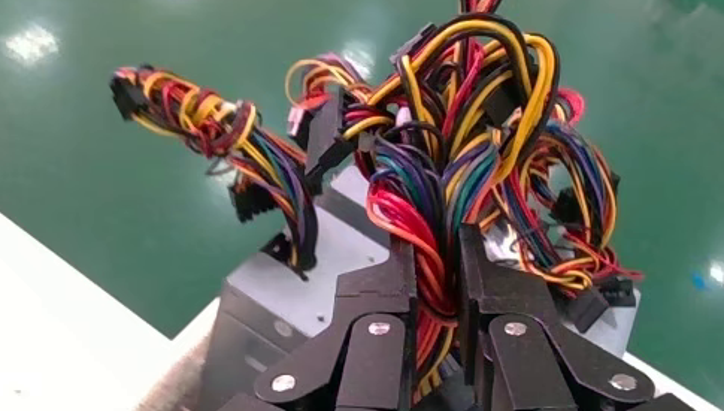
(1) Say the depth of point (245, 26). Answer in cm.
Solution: ~228.0 cm
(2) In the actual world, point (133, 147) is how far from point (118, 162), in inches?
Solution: ~2.6 in
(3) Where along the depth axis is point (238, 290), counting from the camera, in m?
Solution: ~0.317 m
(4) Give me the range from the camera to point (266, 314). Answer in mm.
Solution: ~316 mm
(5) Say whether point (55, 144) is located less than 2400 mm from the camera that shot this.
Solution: yep
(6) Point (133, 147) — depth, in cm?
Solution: ~172.9 cm
